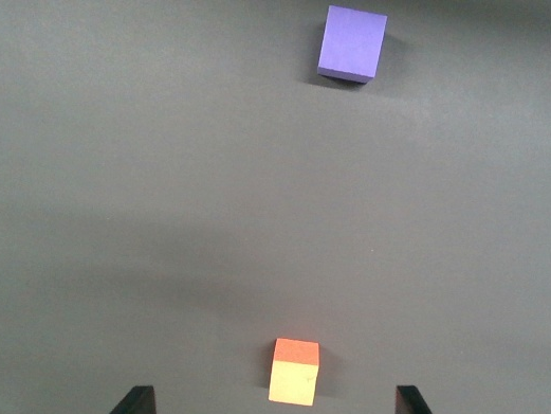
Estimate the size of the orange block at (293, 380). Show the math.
Real span ≈ 8.6 cm
Edges: (290, 404), (299, 340)
Span in pixels = sqrt((299 - 290)^2 + (404 - 340)^2) = 65 px
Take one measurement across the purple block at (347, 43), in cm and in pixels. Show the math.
Real span ≈ 6.1 cm
Edges: (323, 39), (380, 50)
Span in pixels = sqrt((380 - 323)^2 + (50 - 39)^2) = 58 px
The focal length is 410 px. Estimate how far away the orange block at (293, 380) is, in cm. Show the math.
Distance = focal length * real span / span in pixels = 410 * 8.6 / 65 = 54.2 cm
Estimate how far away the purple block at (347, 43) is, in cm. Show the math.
Distance = focal length * real span / span in pixels = 410 * 6.1 / 58 = 43.1 cm
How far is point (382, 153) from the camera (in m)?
0.51
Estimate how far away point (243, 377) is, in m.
0.61
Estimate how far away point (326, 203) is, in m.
0.53
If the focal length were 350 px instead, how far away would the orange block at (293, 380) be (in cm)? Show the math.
Distance = focal length * real span / span in pixels = 350 * 8.6 / 65 = 46.3 cm
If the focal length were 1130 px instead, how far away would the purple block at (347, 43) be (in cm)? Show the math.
Distance = focal length * real span / span in pixels = 1130 * 6.1 / 58 = 118.8 cm
